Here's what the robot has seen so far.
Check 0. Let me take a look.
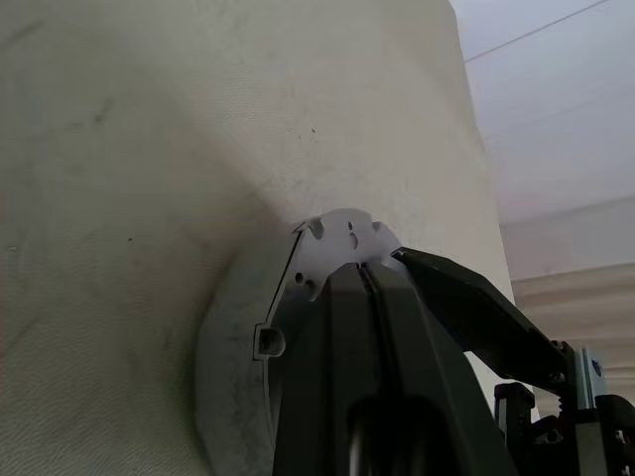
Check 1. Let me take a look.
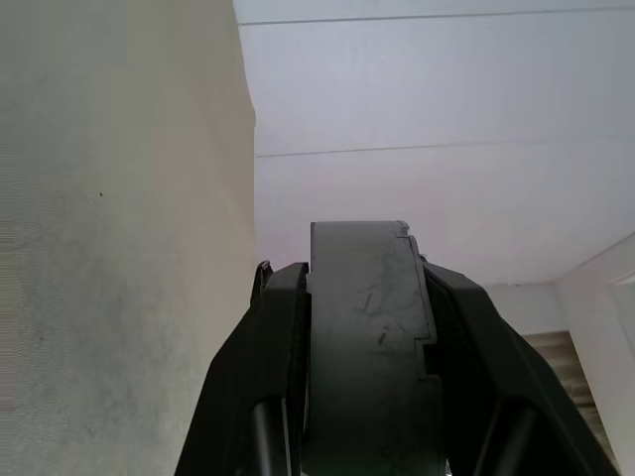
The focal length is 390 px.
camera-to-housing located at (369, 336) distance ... 7.6 centimeters
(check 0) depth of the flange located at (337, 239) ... 11.7 centimeters
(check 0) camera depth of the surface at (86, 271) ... 8.7 centimeters
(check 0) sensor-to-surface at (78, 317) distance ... 8.4 centimeters
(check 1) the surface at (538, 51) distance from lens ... 80.2 centimeters
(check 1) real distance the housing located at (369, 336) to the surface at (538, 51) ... 95.1 centimeters
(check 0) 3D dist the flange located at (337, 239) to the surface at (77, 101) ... 7.6 centimeters
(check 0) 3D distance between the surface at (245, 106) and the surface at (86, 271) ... 8.5 centimeters
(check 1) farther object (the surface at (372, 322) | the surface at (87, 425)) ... the surface at (87, 425)
